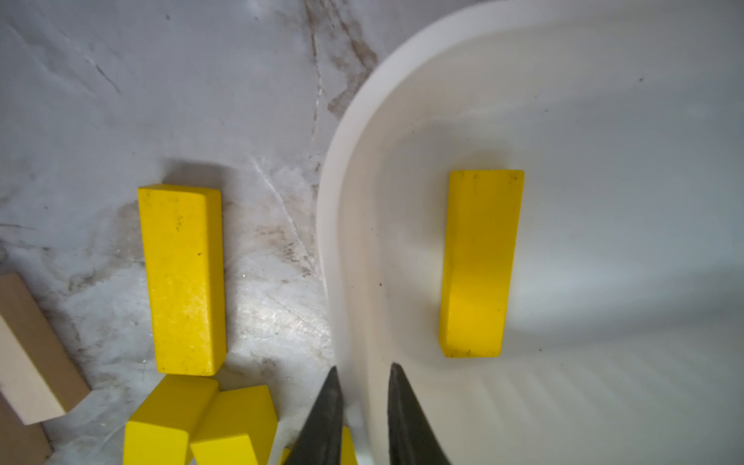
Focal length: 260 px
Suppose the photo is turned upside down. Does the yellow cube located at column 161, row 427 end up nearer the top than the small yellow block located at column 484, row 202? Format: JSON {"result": "yes"}
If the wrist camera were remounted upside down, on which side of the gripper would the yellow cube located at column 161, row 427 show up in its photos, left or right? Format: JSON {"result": "right"}
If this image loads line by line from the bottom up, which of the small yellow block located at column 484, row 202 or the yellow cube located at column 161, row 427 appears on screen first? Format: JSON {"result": "the yellow cube"}
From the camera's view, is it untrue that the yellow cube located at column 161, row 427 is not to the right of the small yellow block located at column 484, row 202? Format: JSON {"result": "no"}
